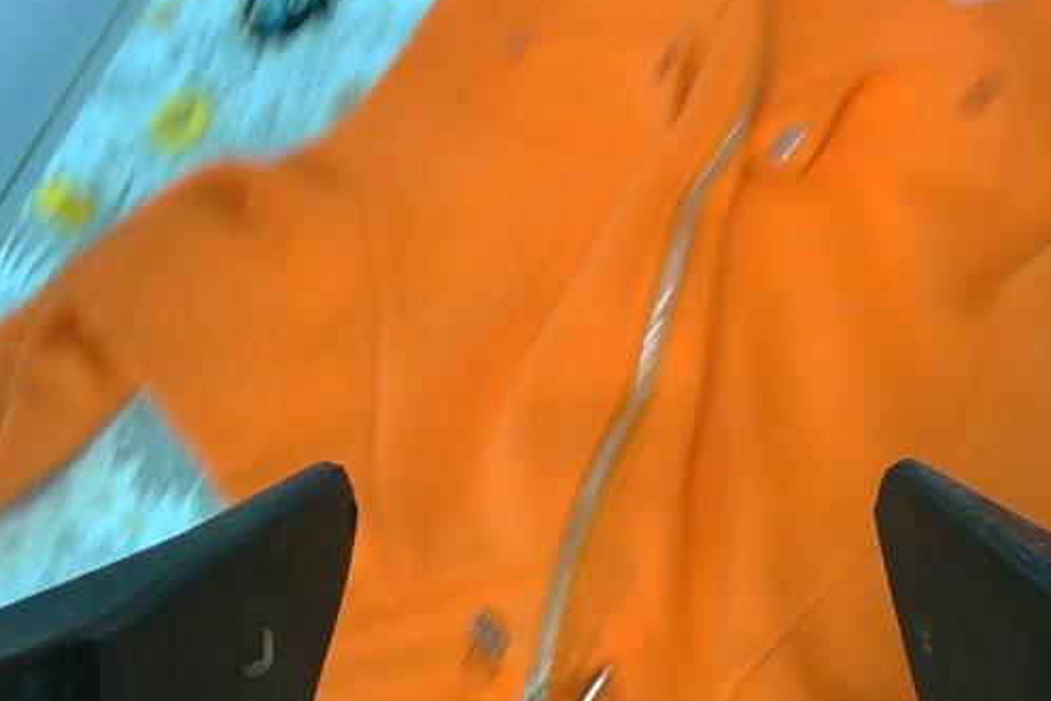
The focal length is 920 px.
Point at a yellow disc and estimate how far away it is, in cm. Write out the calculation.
Pixel: (181, 120)
Opposite edges: (165, 151), (196, 90)
Span in pixels = sqrt((196 - 165)**2 + (151 - 90)**2) = 68 px
True span ~ 5.3 cm
Distance from the camera = focal length * true span / span in pixels = 920 * 5.3 / 68 = 71.7 cm
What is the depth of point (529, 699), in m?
0.45
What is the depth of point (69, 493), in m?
0.58
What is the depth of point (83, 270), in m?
0.59
